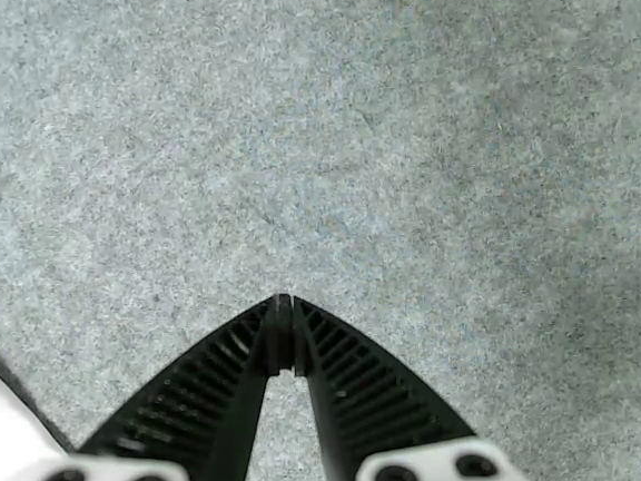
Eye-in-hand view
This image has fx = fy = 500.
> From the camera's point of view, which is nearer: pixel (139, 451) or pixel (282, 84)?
pixel (139, 451)
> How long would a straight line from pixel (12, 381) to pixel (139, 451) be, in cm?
30.0 centimeters
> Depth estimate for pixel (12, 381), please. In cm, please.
32.2 centimeters
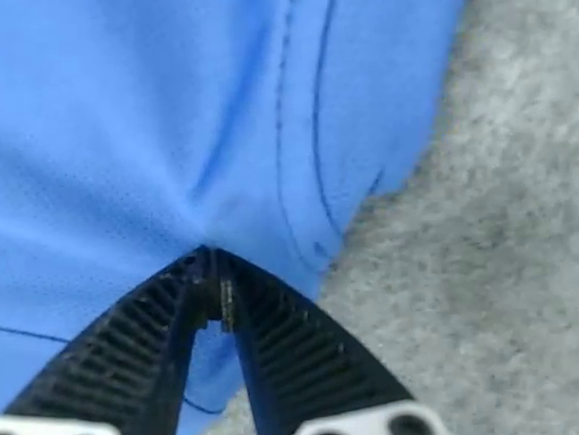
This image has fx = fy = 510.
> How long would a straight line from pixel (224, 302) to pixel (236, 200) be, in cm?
2.4 centimeters
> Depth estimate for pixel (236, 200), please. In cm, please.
11.6 centimeters
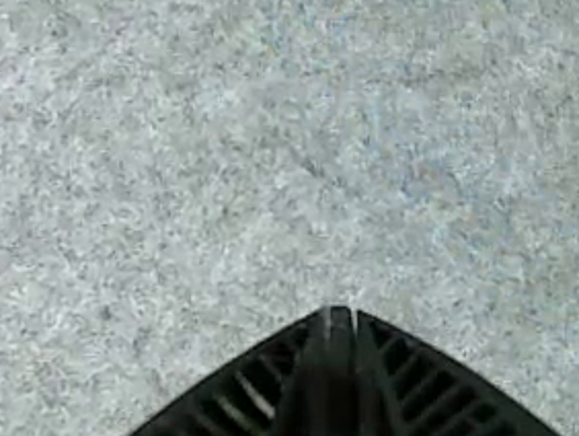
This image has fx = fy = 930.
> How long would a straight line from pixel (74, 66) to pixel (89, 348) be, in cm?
8.9 centimeters
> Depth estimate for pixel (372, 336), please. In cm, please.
12.7 centimeters
